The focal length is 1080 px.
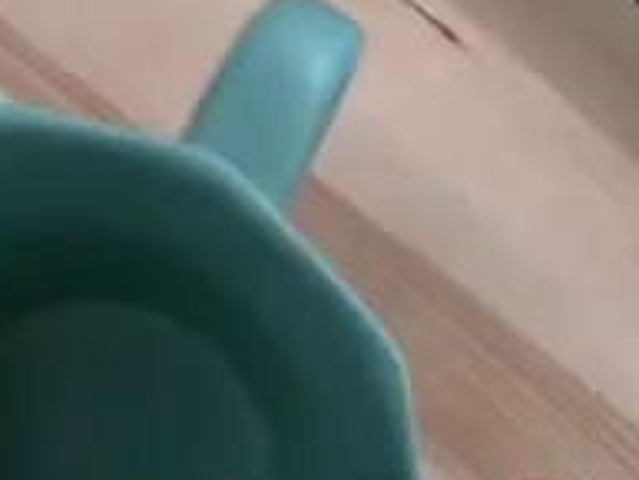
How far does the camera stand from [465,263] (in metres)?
0.212

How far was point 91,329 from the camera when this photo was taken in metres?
0.183

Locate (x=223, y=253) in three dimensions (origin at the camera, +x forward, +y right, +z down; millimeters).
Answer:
(127, -11, 2)

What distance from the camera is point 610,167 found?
0.217m

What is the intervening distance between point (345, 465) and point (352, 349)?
1.7 centimetres

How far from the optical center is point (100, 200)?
127mm

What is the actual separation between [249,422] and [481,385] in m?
0.052

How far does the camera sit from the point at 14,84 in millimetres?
209

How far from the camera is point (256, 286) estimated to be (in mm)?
129

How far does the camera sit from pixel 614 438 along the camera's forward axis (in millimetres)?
210

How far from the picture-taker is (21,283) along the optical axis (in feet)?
0.543

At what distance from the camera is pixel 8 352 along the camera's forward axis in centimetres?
18.1

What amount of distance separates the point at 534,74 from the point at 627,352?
0.190ft

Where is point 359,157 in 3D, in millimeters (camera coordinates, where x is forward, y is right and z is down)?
(213, 8, -16)

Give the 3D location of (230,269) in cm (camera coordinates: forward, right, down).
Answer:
(13.3, -1.1, 0.4)
